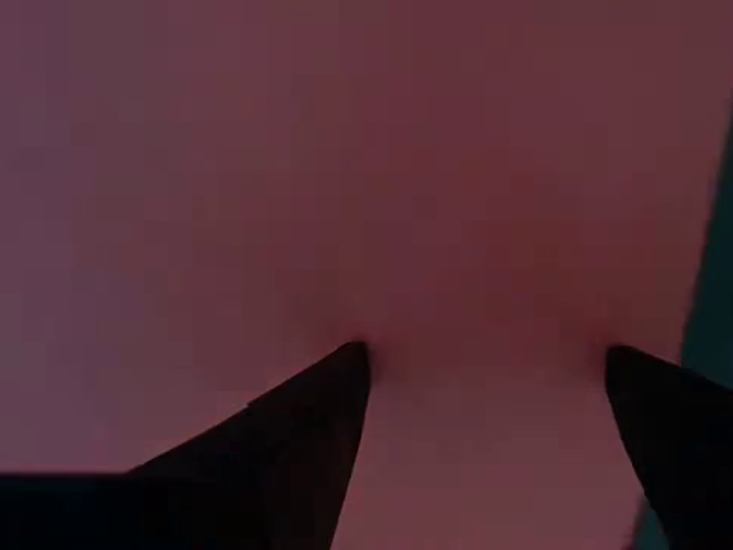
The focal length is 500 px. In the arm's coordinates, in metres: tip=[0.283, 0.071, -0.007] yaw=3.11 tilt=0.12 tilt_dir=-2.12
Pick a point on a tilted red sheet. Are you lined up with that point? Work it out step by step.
Tilted red sheet: pixel (332, 184)
Where the gripper would land: (486, 366)
Offset right in the picture: about -0.030 m
Offset up in the picture: about 0.041 m
Picture right, in the arm's axes = (cos(yaw), sin(yaw)) = (cos(3.11), sin(3.11)) = (-1.000, 0.032)
Picture up, in the arm's axes = (-sin(yaw), cos(yaw)) = (-0.032, -1.000)
Move = offset right * picture right + offset up * picture up = -0.030 * (-1.000, 0.032) + 0.041 * (-0.032, -1.000) = (0.029, -0.042) m
Goal = tip + move = (0.283, 0.071) + (0.029, -0.042) = (0.312, 0.029) m
Distance to move = sqrt(0.029^2 + (-0.042)^2) = 0.051 m
Lined up (within 0.02 m)? 0.051 >= 0.02, so no
